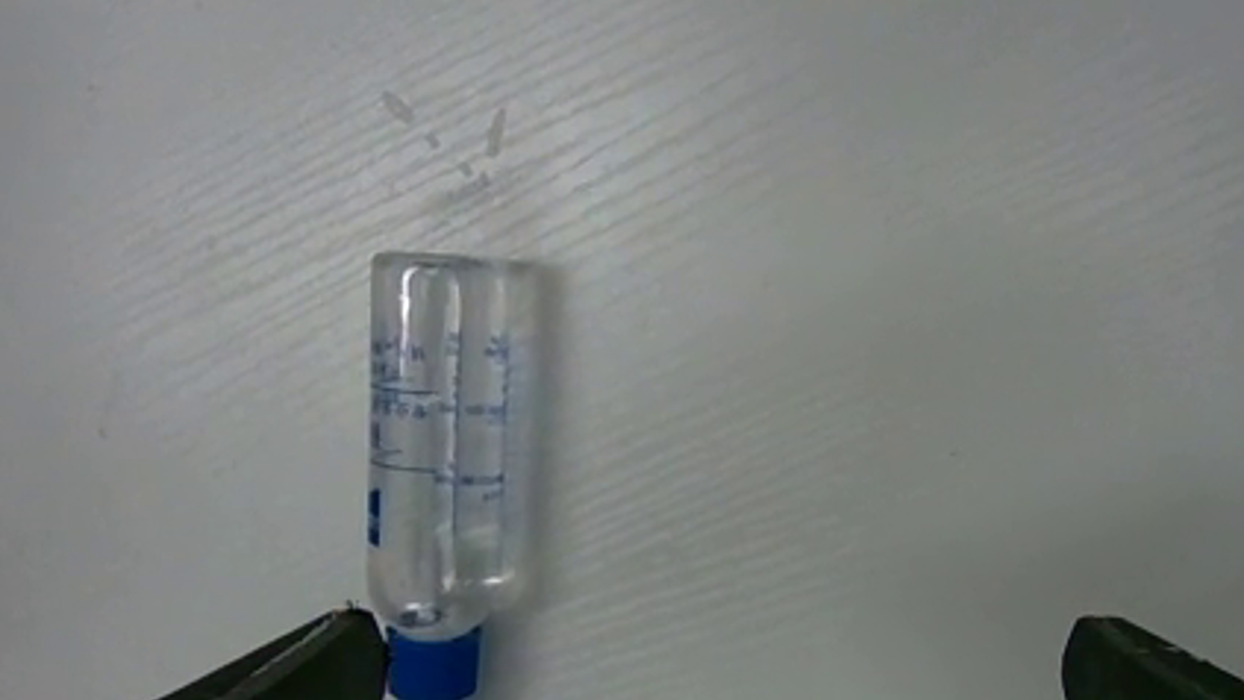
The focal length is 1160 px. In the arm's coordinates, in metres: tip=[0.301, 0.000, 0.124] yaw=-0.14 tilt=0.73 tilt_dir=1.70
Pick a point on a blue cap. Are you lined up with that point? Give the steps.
Blue cap: at (433, 669)
Spot straight below the gripper: (848, 486)
Error right in the picture: about -0.096 m
Error up in the picture: about -0.044 m
Picture right, in the arm's axes = (cos(yaw), sin(yaw)) = (cos(-0.14), sin(-0.14)) = (0.990, -0.140)
Picture up, in the arm's axes = (-sin(yaw), cos(yaw)) = (0.140, 0.990)
Move = error right * picture right + error up * picture up = -0.096 * (0.990, -0.140) + (-0.044) * (0.140, 0.990) = (-0.101, -0.030) m
Goal = tip + move = (0.301, 0.000) + (-0.101, -0.030) = (0.200, -0.030) m
Length of the move = sqrt((-0.101)^2 + (-0.030)^2) = 0.105 m
Lined up (within 0.02 m)? 0.105 >= 0.02, so no
